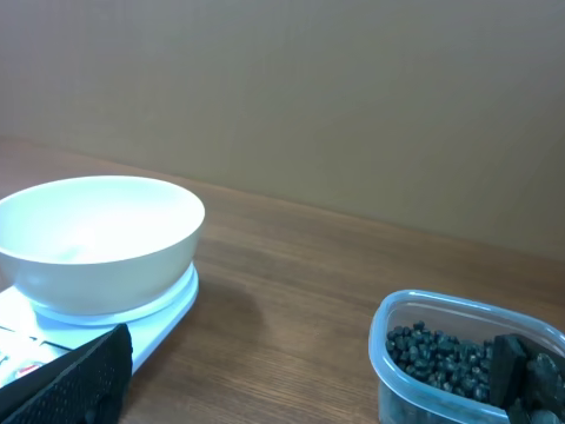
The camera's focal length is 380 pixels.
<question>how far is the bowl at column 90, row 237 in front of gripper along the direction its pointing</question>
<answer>26.6 centimeters.</answer>
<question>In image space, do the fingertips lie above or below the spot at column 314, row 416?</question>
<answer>Above.</answer>
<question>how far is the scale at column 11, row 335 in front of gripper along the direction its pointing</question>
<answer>15.5 centimeters.</answer>
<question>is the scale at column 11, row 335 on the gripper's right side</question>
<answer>Nope.</answer>
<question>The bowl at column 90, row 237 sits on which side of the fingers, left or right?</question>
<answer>Left.</answer>
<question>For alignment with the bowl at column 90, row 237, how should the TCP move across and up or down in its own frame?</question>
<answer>Left by 23.3 centimeters and down by 11.3 centimeters.</answer>
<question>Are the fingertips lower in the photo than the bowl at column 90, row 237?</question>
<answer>Yep.</answer>
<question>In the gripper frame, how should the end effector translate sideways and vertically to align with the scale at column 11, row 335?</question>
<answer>Left by 24.0 centimeters and down by 13.9 centimeters.</answer>
